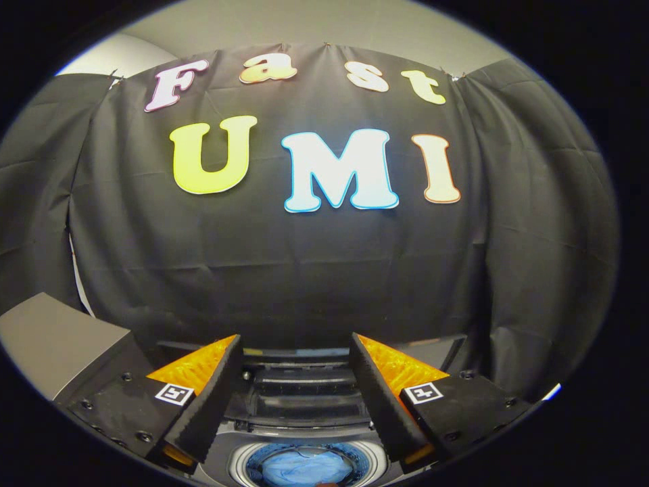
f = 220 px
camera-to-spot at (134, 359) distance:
16.8cm
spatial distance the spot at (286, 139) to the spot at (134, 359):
73.6cm
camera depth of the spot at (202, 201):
62.7cm
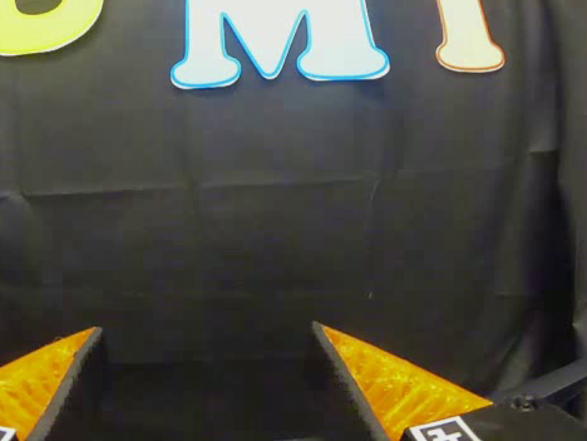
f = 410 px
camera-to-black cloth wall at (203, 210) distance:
64.1cm
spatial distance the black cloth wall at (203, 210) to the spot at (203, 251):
8.0cm
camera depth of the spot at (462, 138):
69.7cm
